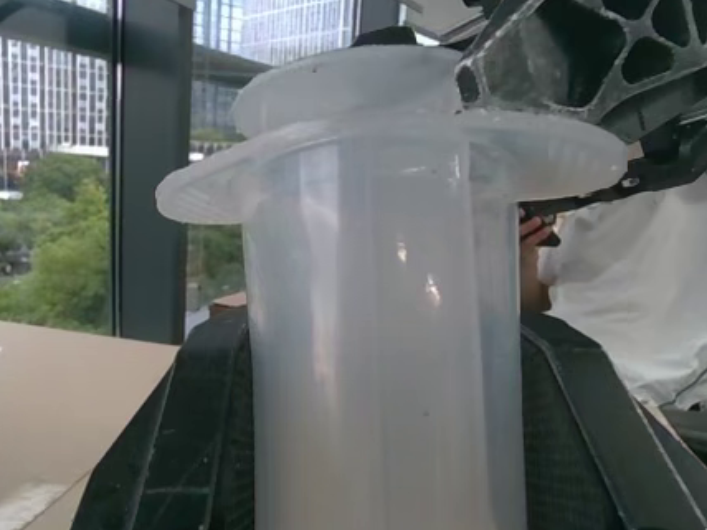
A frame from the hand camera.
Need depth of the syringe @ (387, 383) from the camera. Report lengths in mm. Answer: 73 mm.
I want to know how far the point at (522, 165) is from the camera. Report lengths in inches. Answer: 3.2 in.
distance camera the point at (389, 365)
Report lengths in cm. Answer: 7.4 cm.
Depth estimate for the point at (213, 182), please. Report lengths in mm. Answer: 86 mm.
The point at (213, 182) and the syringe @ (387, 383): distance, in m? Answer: 0.035 m.
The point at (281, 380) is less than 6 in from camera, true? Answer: Yes.
